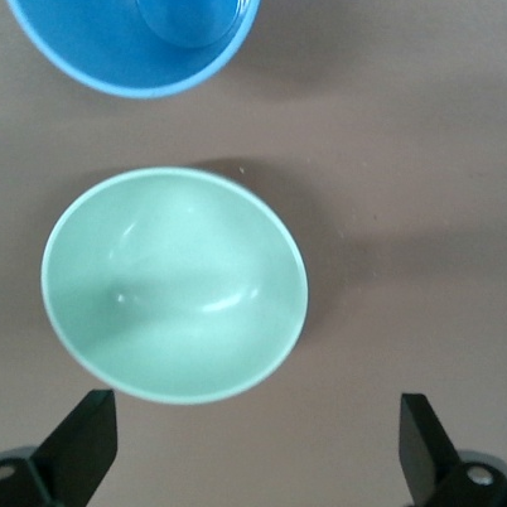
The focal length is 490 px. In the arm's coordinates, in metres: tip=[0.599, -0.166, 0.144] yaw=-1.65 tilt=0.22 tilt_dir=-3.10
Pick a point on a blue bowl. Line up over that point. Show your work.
Blue bowl: at (138, 9)
Spot straight below the gripper: (267, 264)
Offset right in the picture ≈ -0.063 m
Offset up in the picture ≈ 0.135 m
Picture right, in the arm's axes = (cos(yaw), sin(yaw)) = (cos(-1.65), sin(-1.65)) = (-0.079, -0.997)
Picture up, in the arm's axes = (-sin(yaw), cos(yaw)) = (0.997, -0.079)
Move = offset right × picture right + offset up × picture up = -0.063 × (-0.079, -0.997) + 0.135 × (0.997, -0.079) = (0.140, 0.052) m
Target = tip + move = (0.599, -0.166) + (0.140, 0.052) = (0.739, -0.114) m
Length of the move = √(0.140² + 0.052²) = 0.149 m
Already lined up (within 0.02 m)? 0.149 ≥ 0.02, so no
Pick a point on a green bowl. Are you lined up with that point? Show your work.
Green bowl: at (174, 286)
Spot straight below the gripper: (267, 264)
Offset right in the picture ≈ -0.058 m
Offset up in the picture ≈ -0.023 m
Picture right, in the arm's axes = (cos(yaw), sin(yaw)) = (cos(-1.65), sin(-1.65)) = (-0.079, -0.997)
Picture up, in the arm's axes = (-sin(yaw), cos(yaw)) = (0.997, -0.079)
Move = offset right × picture right + offset up × picture up = -0.058 × (-0.079, -0.997) + (-0.023) × (0.997, -0.079) = (-0.018, 0.060) m
Target = tip + move = (0.599, -0.166) + (-0.018, 0.060) = (0.581, -0.106) m
Length of the move = √((-0.018)² + 0.060²) = 0.063 m
Lined up (within 0.02 m)? 0.063 ≥ 0.02, so no
